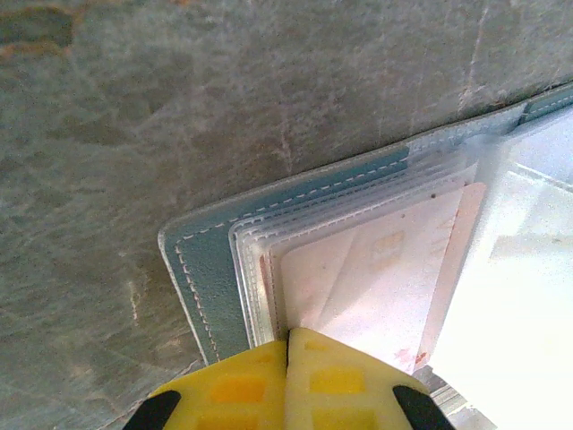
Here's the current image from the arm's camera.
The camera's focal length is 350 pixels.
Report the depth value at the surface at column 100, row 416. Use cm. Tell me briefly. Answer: 8.8 centimetres, roughly.
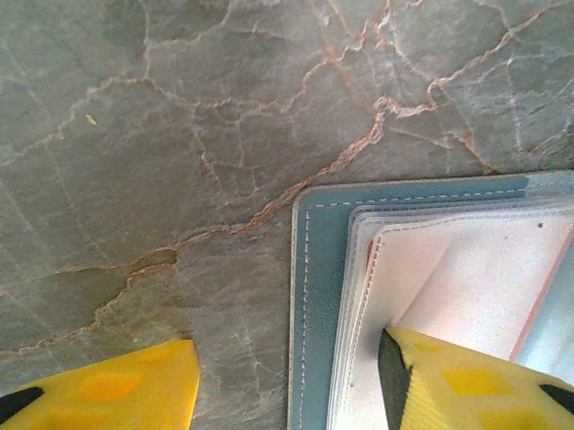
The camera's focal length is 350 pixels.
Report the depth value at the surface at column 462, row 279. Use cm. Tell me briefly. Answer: 9.2 centimetres, roughly.
